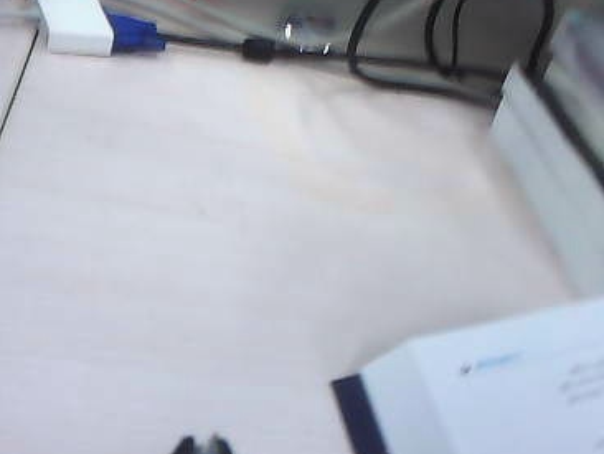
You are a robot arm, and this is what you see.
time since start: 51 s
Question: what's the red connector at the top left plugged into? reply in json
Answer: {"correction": "the connector is blue, not red", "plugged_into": "a white adapter"}

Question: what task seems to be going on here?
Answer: not clear, nothing is being held

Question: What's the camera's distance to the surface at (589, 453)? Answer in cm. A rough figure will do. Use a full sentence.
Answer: As far as I can tell, the surface at (589, 453) is 28 centimetres from the camera.

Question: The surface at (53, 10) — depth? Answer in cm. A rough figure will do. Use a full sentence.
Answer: The camera is separated from the surface at (53, 10) by 45 centimetres.

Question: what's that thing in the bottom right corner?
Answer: it's a white box-like object with a dark edge and some printing on it.

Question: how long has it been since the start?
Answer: 51 seconds

